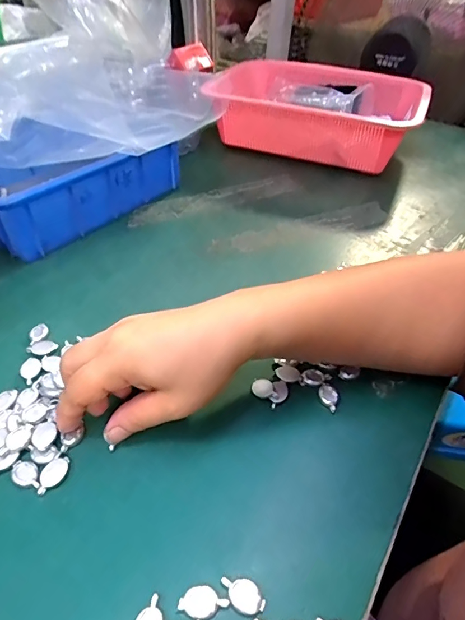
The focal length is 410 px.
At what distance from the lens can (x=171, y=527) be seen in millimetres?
228

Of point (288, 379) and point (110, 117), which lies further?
point (110, 117)

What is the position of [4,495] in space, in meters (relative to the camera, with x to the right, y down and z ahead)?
(-0.134, 0.109, 0.240)

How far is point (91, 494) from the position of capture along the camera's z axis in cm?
24.3

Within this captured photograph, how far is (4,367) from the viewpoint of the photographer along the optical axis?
0.308 meters

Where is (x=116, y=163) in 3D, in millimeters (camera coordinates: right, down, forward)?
(-120, -151, 422)

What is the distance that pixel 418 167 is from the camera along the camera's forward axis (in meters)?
0.571

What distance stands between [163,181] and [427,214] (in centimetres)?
32.1

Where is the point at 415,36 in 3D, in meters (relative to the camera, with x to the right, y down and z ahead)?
(0.341, -0.508, 0.759)

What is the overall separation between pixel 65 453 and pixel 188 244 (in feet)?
0.819

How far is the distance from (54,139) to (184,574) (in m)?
0.452

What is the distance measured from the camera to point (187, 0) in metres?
0.626

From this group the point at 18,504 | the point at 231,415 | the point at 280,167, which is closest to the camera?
the point at 18,504

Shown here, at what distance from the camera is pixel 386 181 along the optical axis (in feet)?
1.821

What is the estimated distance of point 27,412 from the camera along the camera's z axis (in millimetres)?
273

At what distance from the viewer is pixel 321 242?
0.443m

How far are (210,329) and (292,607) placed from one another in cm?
14.7

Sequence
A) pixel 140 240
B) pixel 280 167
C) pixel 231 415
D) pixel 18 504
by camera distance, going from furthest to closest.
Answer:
pixel 280 167
pixel 140 240
pixel 231 415
pixel 18 504

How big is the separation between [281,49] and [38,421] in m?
0.690

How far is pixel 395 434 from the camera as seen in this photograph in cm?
27.9

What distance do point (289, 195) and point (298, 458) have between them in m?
0.356

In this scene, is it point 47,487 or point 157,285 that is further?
point 157,285

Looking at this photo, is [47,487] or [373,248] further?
[373,248]
